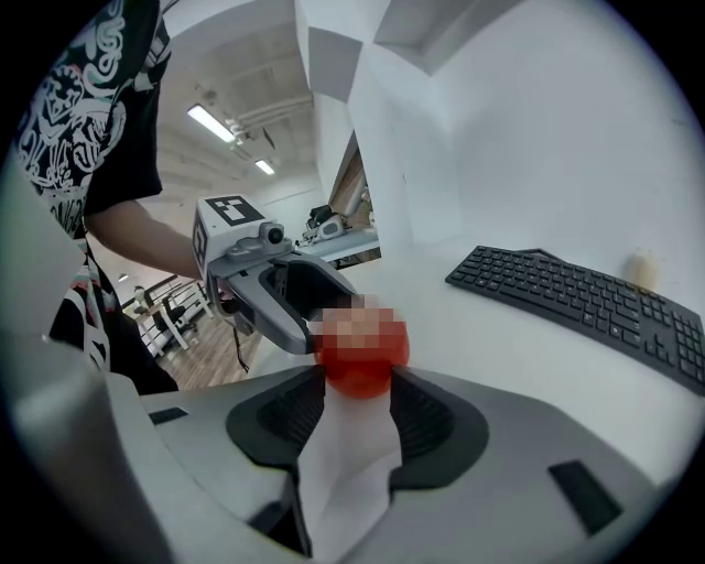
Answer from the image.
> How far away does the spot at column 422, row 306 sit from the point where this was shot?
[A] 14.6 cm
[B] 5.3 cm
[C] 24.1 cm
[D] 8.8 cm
[C] 24.1 cm
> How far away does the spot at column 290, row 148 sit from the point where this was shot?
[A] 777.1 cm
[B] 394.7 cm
[B] 394.7 cm
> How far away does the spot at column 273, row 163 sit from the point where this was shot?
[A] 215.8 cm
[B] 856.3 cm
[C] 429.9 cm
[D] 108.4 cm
[C] 429.9 cm
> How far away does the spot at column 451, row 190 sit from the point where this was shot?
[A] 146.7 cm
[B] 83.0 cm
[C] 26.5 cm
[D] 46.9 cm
[D] 46.9 cm
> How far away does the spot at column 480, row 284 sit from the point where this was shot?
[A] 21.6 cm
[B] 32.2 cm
[A] 21.6 cm
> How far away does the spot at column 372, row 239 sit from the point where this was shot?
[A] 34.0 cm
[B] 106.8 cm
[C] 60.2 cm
[B] 106.8 cm
